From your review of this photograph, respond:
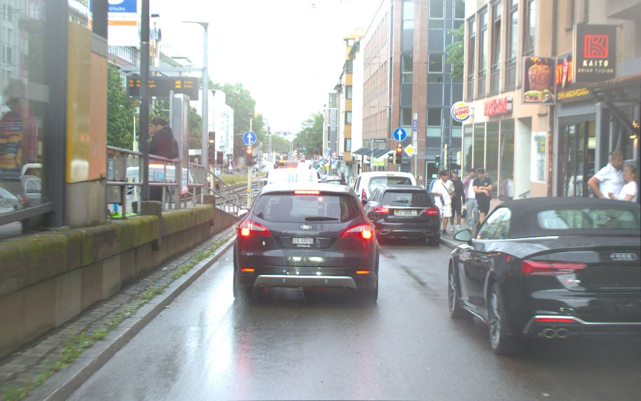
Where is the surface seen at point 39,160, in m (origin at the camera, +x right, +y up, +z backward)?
(-2.42, 0.31, -9.94)

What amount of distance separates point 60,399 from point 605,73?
1406cm

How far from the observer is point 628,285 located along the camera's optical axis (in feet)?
30.4

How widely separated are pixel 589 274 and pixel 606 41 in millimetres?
10810

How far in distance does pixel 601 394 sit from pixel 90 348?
4.10 m

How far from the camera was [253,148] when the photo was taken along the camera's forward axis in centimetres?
5165

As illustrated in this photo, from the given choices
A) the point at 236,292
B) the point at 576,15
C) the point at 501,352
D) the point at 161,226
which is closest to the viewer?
the point at 501,352

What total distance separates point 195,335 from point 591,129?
13.8 meters

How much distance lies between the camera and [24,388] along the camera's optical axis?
24.4ft

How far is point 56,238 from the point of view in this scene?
10.1 metres

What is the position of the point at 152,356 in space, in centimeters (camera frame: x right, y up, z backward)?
(-141, -135, -972)

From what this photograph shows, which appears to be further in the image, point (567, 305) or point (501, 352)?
point (501, 352)

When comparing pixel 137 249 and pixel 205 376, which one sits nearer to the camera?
pixel 205 376

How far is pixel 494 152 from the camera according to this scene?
34.3m

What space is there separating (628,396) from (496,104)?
980 inches

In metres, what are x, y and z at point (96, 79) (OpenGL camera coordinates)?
(-2.28, 1.19, -11.72)

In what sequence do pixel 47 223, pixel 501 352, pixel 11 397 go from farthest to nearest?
1. pixel 47 223
2. pixel 501 352
3. pixel 11 397

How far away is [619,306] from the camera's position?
9.16 m

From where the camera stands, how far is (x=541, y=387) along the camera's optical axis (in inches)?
359

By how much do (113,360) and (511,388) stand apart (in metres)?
3.18

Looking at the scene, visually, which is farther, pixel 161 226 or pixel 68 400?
pixel 161 226

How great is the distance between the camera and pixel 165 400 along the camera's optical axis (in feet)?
26.2

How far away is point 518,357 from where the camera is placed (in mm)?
9474
